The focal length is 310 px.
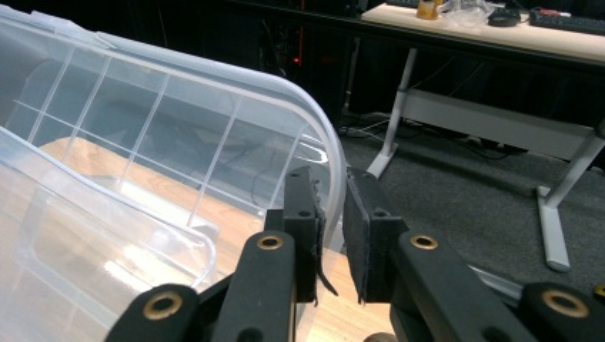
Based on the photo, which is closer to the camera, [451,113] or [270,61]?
[451,113]

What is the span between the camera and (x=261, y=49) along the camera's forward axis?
1439 millimetres

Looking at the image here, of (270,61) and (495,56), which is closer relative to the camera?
(495,56)

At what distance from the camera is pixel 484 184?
1499 mm

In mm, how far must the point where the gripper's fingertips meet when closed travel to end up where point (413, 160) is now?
1622

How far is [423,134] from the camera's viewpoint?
1.834m

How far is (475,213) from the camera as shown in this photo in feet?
4.401

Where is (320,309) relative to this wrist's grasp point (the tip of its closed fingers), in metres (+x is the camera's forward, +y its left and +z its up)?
(0.178, -0.009, -0.124)

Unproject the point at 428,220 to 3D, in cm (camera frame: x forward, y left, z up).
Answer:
(129.9, -53.3, -20.7)

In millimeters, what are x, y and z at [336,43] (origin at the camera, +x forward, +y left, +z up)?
(1600, -177, 659)

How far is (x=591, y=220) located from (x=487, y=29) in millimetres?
1074

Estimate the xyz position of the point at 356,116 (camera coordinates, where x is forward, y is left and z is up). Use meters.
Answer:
(1.935, -0.338, 0.342)

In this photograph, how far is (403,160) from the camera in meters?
1.624

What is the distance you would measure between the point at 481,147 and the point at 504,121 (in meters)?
0.465

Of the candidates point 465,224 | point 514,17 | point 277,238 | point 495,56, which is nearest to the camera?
point 277,238

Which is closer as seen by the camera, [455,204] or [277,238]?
[277,238]

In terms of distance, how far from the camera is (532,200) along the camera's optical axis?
1.423 m

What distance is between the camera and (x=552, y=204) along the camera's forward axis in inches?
52.25

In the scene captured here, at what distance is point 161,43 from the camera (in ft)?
4.220

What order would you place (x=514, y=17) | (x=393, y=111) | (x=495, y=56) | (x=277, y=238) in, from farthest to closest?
(x=393, y=111), (x=514, y=17), (x=495, y=56), (x=277, y=238)

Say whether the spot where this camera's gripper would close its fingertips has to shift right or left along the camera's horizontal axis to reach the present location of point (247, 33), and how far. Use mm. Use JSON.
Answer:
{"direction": "left", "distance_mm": 242}

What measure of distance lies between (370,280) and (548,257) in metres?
1.405

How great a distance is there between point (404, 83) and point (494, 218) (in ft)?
2.298

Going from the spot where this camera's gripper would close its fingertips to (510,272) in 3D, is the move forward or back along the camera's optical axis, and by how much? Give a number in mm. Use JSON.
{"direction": "forward", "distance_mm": 1000}

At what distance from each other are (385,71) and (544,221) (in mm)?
1050

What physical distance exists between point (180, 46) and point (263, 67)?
14.68 inches

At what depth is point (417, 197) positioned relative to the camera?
1.406 meters
